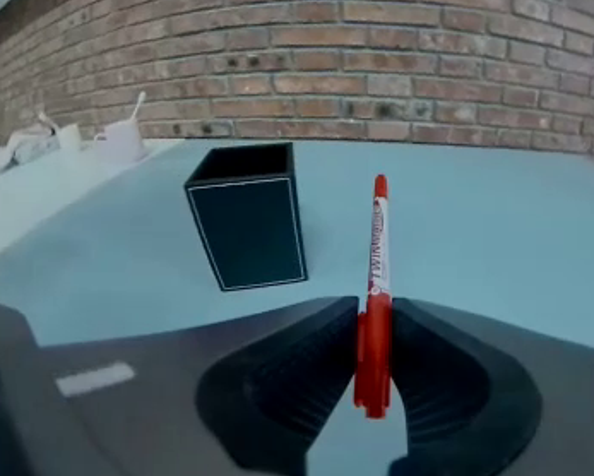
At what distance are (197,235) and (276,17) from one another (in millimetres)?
522

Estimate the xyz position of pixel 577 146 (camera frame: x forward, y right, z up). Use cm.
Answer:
(42.3, 78.6, 21.9)

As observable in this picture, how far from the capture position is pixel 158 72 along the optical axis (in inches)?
25.38

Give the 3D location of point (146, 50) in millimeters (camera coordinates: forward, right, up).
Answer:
(614, -475, 496)

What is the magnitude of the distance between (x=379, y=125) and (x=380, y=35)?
0.728 feet

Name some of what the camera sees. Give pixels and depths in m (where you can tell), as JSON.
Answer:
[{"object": "red marker", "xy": [375, 283]}, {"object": "brick wall", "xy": [372, 28], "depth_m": 0.439}]

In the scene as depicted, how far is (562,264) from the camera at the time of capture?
0.667 feet

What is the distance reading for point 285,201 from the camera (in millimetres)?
210

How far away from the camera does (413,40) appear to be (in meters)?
0.428

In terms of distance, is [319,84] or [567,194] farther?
[319,84]

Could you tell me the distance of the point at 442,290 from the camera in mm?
225

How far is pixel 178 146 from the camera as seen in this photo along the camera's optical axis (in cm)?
68.7

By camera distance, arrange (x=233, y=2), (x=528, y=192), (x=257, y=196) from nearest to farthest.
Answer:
(x=257, y=196) < (x=528, y=192) < (x=233, y=2)

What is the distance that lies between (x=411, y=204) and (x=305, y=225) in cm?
15.8

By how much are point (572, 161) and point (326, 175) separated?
65.7 centimetres

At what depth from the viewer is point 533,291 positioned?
193 mm

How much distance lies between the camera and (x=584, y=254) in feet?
0.659

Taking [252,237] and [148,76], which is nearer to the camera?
[252,237]
